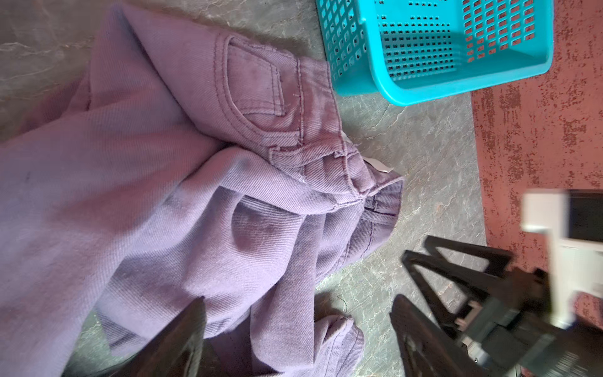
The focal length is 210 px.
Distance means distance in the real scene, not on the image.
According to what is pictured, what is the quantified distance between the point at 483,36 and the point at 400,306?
462 mm

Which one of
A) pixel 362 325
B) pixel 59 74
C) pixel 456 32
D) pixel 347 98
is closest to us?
pixel 59 74

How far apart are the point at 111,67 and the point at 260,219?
167 mm

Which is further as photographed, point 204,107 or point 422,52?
point 422,52

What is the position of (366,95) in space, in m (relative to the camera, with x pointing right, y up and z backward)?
(0.094, 0.119, -0.296)

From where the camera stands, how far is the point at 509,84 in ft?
1.387

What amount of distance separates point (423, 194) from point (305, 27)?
29.8cm

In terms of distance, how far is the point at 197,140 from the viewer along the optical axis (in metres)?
0.175

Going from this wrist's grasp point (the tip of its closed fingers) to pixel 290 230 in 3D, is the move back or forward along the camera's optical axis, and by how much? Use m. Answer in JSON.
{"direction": "forward", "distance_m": 0.097}

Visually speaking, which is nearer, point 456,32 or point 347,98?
point 347,98

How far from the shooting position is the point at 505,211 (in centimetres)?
48.6

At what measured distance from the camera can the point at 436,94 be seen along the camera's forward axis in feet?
0.652

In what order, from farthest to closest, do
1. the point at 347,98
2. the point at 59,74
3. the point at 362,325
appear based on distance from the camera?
the point at 362,325, the point at 347,98, the point at 59,74

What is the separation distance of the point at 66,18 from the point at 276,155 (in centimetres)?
19.0

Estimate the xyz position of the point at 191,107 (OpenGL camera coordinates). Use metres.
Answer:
(-0.087, 0.061, -0.172)

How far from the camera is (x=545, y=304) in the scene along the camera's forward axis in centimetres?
15.9

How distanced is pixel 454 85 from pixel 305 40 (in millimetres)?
167

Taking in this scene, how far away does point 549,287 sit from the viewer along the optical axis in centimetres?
16.9

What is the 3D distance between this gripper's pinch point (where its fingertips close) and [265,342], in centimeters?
15.0

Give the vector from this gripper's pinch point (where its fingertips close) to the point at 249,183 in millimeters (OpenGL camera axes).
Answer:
(-38, 54, -72)

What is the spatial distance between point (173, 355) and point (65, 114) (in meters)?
0.195

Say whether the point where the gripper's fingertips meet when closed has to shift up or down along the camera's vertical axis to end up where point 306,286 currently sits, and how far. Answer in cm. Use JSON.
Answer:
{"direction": "down", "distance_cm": 4.3}

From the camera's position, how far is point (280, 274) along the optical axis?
195 millimetres

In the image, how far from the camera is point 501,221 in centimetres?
49.8

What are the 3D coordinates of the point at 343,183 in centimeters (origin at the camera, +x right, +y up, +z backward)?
(3.8, 0.3, -18.2)

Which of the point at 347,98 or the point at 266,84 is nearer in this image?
the point at 266,84

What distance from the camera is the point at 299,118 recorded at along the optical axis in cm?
18.4
